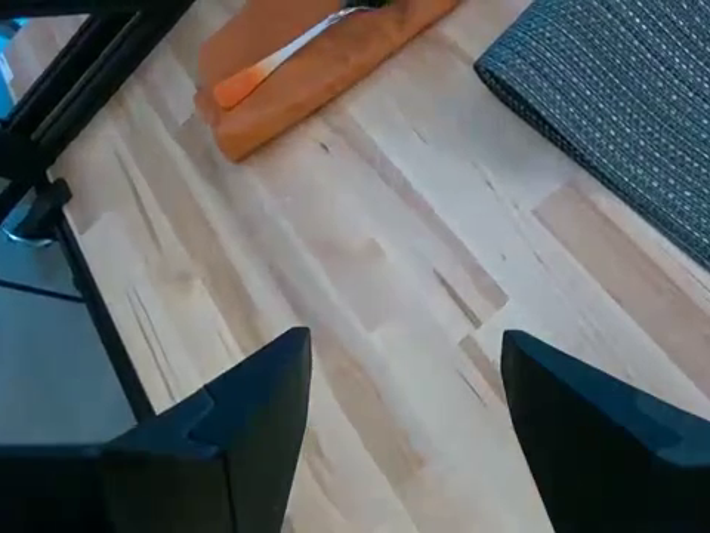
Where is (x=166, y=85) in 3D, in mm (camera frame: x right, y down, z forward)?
(-176, -169, 448)

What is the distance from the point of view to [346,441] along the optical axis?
1.054 ft

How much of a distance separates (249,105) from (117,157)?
0.547 ft

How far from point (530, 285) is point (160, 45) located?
40.7 cm

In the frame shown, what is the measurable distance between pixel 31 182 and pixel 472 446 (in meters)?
0.490

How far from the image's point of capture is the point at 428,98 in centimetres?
33.8

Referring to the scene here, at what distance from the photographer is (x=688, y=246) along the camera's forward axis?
0.849ft

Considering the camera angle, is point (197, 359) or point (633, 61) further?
point (197, 359)

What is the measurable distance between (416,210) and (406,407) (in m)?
0.131

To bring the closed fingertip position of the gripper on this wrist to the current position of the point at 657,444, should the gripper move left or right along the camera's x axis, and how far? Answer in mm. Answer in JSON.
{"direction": "right", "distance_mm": 25}

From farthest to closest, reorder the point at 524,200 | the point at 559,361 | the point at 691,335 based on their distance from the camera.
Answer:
the point at 524,200 → the point at 691,335 → the point at 559,361

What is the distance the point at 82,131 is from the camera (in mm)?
487

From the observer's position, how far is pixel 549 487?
3.31 inches

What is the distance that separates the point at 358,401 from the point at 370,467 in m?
0.042

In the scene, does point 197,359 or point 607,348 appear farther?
point 197,359

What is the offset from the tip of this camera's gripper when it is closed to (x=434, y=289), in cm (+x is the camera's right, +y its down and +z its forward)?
(3.9, -0.4, 20.5)

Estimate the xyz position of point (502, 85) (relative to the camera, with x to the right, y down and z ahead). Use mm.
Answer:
(90, -110, 290)

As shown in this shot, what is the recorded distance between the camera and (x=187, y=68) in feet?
1.446

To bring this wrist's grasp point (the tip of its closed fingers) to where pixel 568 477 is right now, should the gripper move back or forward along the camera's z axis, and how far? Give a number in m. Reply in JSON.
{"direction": "back", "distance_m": 0.032}

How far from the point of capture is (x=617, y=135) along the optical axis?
0.274m

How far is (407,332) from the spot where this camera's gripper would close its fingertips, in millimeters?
210

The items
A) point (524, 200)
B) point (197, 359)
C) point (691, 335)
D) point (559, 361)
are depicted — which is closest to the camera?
point (559, 361)

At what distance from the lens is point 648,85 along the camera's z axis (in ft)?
0.883

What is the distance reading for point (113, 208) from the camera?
44.9 cm

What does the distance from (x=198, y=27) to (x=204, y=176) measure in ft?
0.491

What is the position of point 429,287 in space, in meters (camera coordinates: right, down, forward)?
(0.049, 0.014, 0.315)

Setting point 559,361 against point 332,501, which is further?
point 332,501
